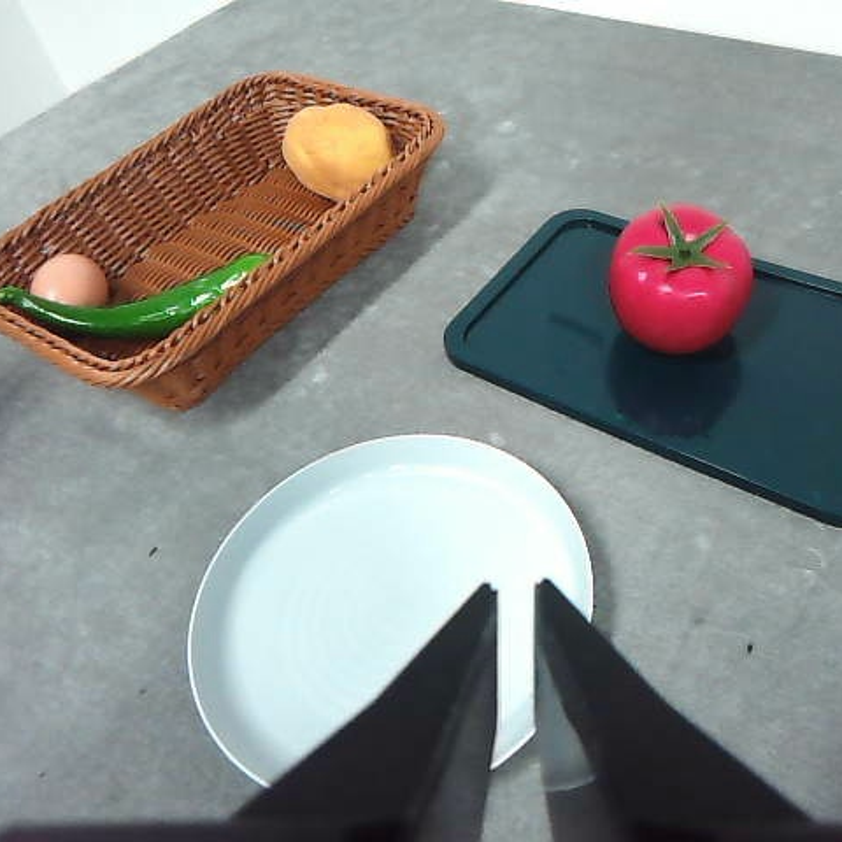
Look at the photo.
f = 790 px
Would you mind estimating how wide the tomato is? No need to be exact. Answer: 0.08 metres
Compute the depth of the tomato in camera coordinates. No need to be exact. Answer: 0.41 metres
